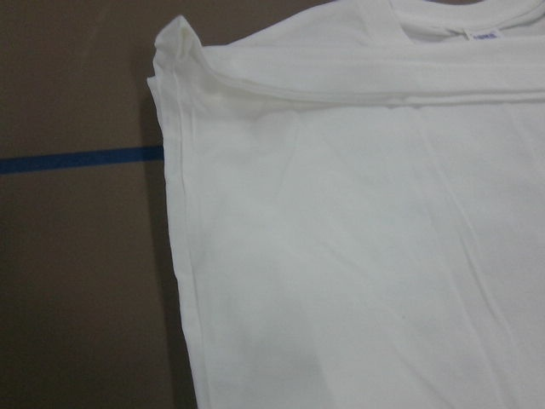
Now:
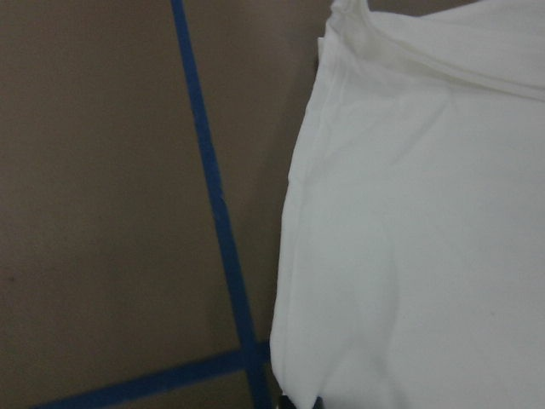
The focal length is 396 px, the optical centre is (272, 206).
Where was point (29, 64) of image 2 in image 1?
out of view
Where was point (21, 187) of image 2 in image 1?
out of view
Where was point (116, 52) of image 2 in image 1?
out of view
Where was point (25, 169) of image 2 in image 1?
out of view
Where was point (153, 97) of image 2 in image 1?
out of view
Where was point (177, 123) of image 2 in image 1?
out of view
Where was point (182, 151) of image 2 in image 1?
out of view
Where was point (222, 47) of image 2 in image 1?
out of view
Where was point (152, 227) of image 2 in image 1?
out of view
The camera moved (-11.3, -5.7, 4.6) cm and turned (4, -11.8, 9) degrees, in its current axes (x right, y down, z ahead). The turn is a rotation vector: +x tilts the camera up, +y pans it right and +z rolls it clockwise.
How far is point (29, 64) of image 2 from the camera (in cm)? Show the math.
In image 1: out of view, so can't triangulate
Depth ≈ 32.5 cm
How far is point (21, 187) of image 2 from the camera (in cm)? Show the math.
In image 1: out of view, so can't triangulate
Depth ≈ 27.2 cm
